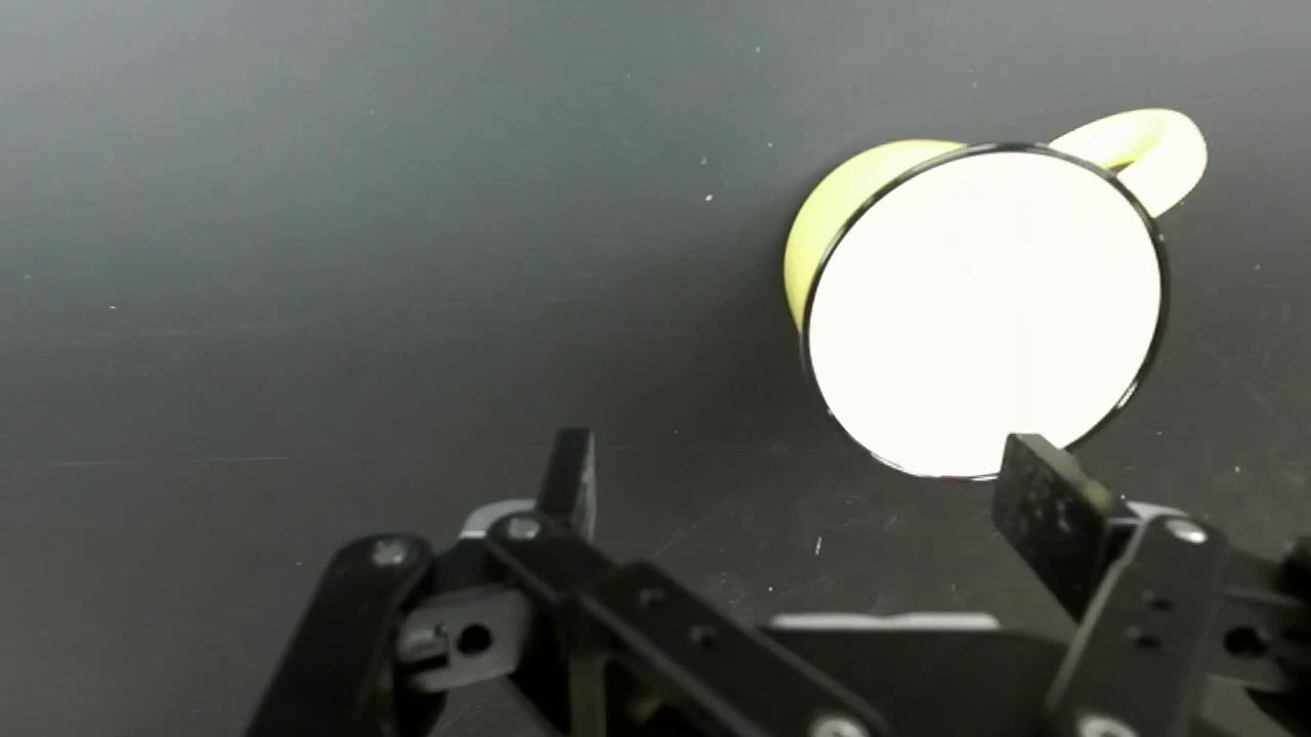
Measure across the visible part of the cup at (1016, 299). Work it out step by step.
Actual span ≈ 9.7 cm
Endpoints: (798, 328), (1167, 280)
Span in pixels = √((1167 - 798)² + (328 - 280)²) = 372 px
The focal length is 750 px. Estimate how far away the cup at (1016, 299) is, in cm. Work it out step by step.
Depth = focal length · actual span / span in pixels = 750 · 9.7 / 372 = 19.6 cm
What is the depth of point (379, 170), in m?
0.273
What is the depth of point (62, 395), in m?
0.308
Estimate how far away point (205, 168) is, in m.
0.274
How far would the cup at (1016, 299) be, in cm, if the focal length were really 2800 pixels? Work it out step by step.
Depth = focal length · actual span / span in pixels = 2800 · 9.7 / 372 = 73.0 cm
